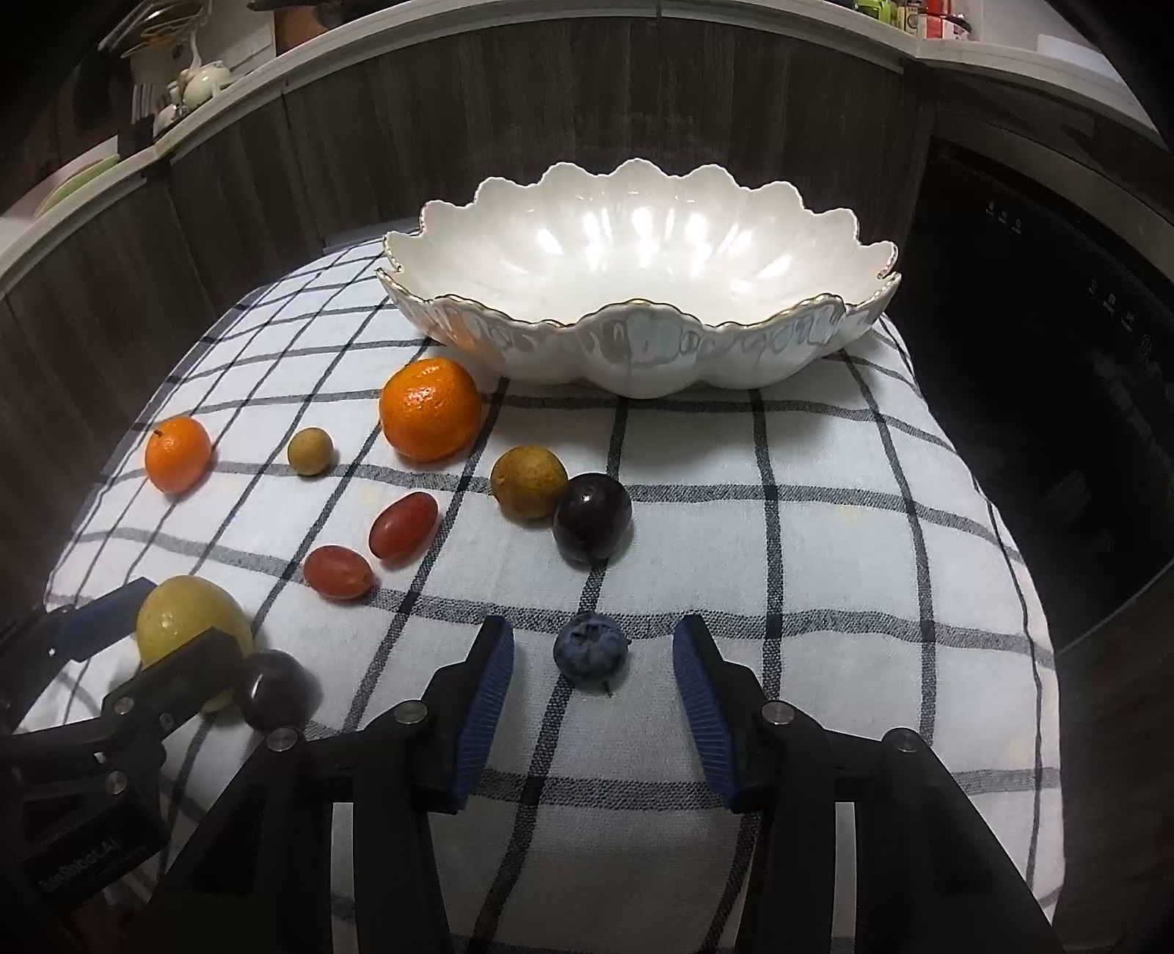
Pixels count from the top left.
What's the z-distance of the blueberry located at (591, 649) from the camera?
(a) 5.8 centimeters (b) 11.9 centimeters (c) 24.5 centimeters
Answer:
(b) 11.9 centimeters
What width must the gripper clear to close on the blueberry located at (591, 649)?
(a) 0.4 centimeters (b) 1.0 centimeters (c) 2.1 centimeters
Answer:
(c) 2.1 centimeters
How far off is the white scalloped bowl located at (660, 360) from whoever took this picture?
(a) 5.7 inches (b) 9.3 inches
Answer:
(a) 5.7 inches
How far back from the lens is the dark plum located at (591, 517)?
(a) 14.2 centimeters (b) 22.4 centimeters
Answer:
(a) 14.2 centimeters
